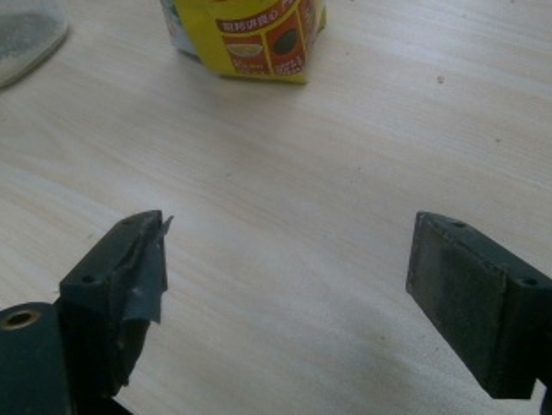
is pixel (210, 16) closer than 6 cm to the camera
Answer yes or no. no
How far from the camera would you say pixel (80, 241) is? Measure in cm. The camera sees pixel (80, 241) at a depth of 14.5 cm.
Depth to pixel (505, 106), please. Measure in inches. Pixel (505, 106) is at a depth of 6.8 in.
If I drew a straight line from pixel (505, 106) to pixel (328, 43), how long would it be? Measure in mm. The real-world distance between pixel (505, 106) and pixel (328, 43) is approximately 88 mm.
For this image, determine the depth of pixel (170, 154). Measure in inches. Seen from the camera, pixel (170, 154) lies at a depth of 6.5 in.
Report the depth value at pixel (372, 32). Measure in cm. Measured from the camera, pixel (372, 32) is 20.2 cm away.
